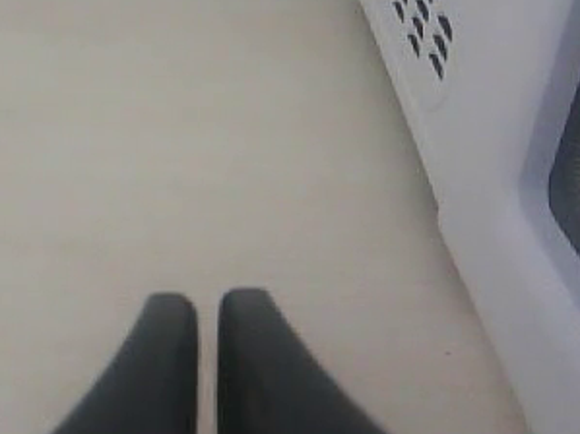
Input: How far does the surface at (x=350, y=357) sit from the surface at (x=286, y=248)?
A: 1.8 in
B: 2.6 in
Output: B
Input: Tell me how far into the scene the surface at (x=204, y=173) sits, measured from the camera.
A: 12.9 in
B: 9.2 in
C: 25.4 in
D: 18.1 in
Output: D
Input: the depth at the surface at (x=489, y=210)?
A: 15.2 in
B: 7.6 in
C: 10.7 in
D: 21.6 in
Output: A
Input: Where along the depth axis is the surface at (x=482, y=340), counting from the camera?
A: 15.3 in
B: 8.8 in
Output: A
